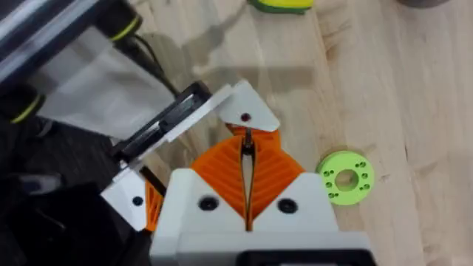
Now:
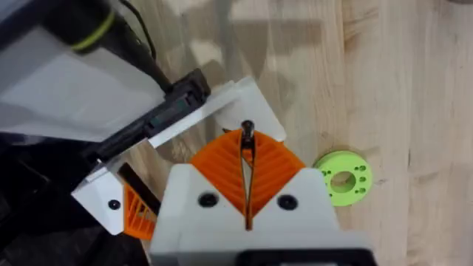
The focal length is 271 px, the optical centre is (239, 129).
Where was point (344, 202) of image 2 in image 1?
[351, 201]
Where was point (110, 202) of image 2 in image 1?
[134, 199]
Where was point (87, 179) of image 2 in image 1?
[114, 179]
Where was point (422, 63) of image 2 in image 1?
[399, 63]
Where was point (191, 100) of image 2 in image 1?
[196, 98]
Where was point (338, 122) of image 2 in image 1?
[333, 124]
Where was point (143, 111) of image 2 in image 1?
[156, 111]
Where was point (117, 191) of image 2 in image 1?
[139, 188]
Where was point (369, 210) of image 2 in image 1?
[378, 207]
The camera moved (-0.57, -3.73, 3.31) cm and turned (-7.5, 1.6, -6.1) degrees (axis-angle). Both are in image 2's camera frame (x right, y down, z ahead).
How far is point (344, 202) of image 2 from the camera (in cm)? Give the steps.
Same point in image 1: (351, 201)
Lens distortion: small
Without the rotation = (351, 201) rotated by (7.5, -1.6, 6.1) degrees = (333, 174)
Parallax in y = 174 - 202 = -28 px
Pixels from centre = 174 - 129 = 45 px
Depth = (focal length · move down - pixels from centre · move ahead) / parallax = (271 · (-3.73) - 45 · 3.31) / (-28) = (-1010.83 - 148.95) / (-28) = -1159.78 / (-28) = 41.4 cm
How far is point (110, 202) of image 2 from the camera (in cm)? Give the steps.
Same point in image 1: (134, 199)
Lens distortion: small
Without the rotation = (134, 199) rotated by (7.5, -1.6, 6.1) degrees = (123, 151)
Parallax in y = 151 - 202 = -51 px
Pixels from centre = 151 - 129 = 22 px
Depth = (focal length · move down - pixels from centre · move ahead) / parallax = (271 · (-3.73) - 22 · 3.31) / (-51) = (-1010.83 - 72.82) / (-51) = -1083.65 / (-51) = 21.2 cm
